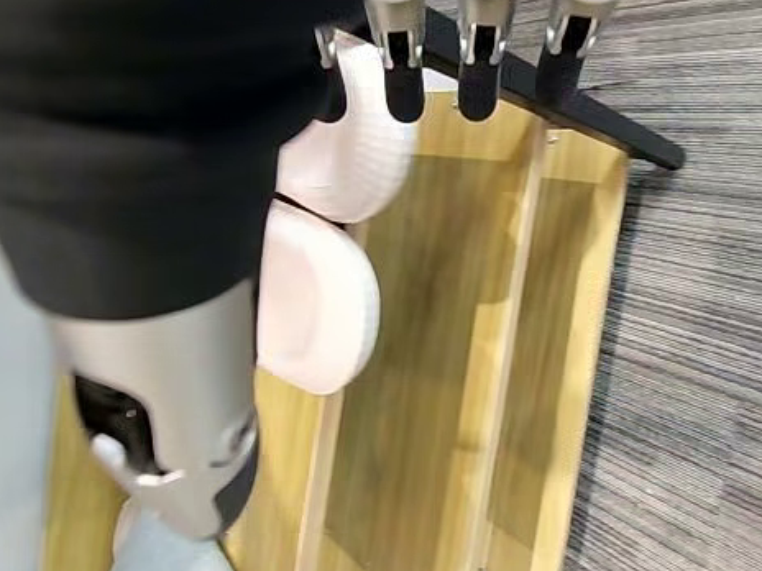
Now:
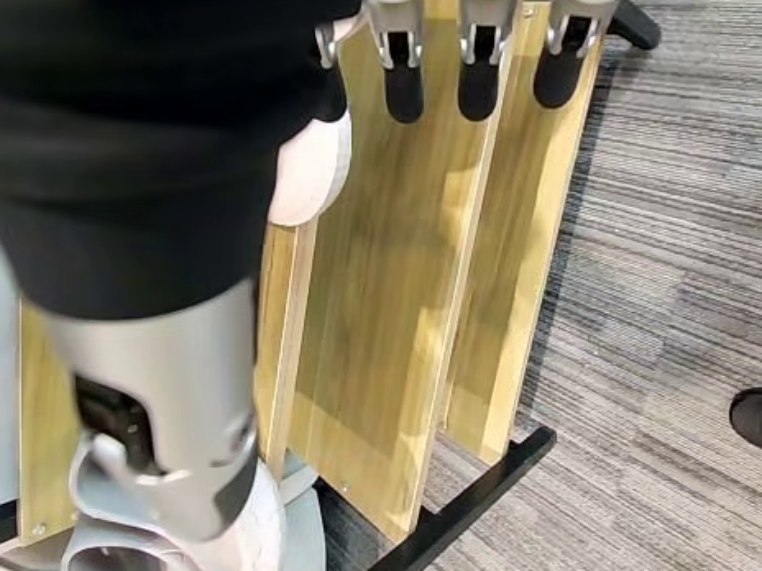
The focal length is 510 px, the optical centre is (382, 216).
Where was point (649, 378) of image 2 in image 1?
[711, 524]
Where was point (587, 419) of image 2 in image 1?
[644, 570]
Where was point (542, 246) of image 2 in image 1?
[582, 368]
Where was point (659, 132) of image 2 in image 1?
[695, 250]
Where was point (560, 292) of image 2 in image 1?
[605, 419]
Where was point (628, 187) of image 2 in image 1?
[668, 307]
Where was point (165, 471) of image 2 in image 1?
on the gripper
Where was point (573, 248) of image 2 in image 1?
[616, 370]
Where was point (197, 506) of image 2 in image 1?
on the gripper
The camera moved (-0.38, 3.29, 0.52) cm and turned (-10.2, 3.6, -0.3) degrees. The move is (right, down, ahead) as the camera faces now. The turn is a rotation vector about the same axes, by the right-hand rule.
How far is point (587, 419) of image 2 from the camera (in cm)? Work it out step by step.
In image 1: (644, 570)
Lens distortion: small
Corrected for the turn = (644, 570) rotated by (10.2, -3.6, 0.3) degrees = (581, 443)
Disparity in y = 443 - 419 = 24 px
Pixels from centre = 443 - 216 = 227 px
Depth = (focal length * move down - pixels from centre * move ahead) / disparity = (510 * 3.29 - 227 * 0.52) / 24 = (1677.9 - 118.04) / 24 = 1559.86 / 24 = 65.0 cm
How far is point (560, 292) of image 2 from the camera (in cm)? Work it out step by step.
In image 1: (605, 419)
Lens distortion: small
Corrected for the turn = (605, 419) rotated by (10.2, -3.6, 0.3) degrees = (557, 317)
Disparity in y = 317 - 292 = 25 px
Pixels from centre = 317 - 216 = 101 px
Depth = (focal length * move down - pixels from centre * move ahead) / disparity = (510 * 3.29 - 101 * 0.52) / 25 = (1677.9 - 52.52) / 25 = 1625.38 / 25 = 65.0 cm
